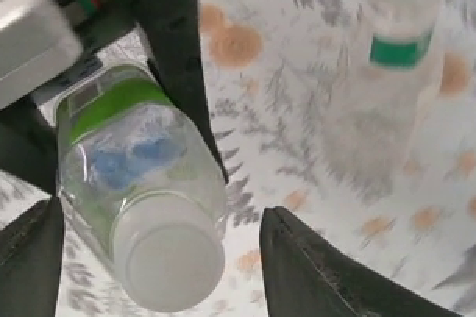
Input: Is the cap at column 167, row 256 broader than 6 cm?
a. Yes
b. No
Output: b
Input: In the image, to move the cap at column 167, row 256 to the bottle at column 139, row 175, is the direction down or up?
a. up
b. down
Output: a
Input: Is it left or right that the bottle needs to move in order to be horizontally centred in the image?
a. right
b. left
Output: a
